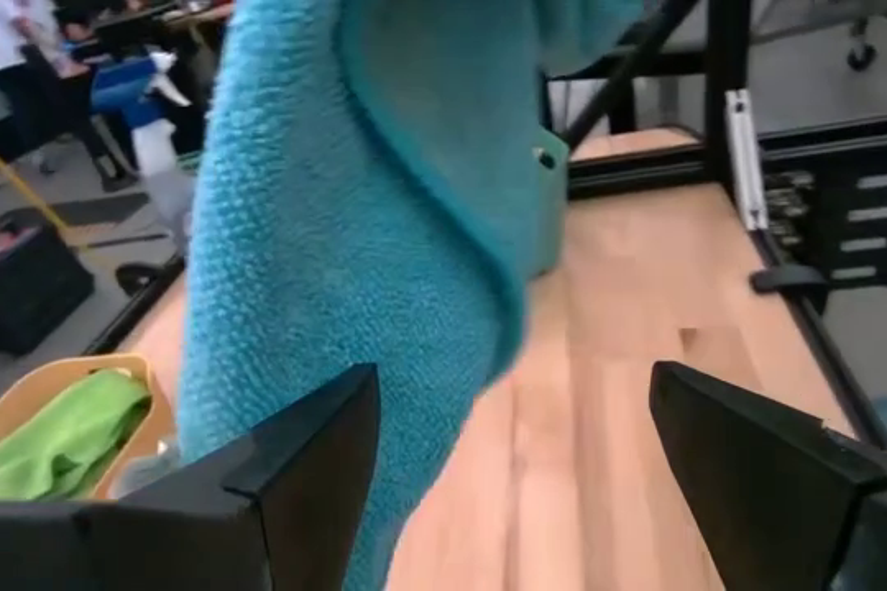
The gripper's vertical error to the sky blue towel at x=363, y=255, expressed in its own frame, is 2.6 centimetres up.
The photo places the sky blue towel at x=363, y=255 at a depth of 11.4 centimetres.
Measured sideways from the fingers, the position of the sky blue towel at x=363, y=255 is 3.2 centimetres to the left.
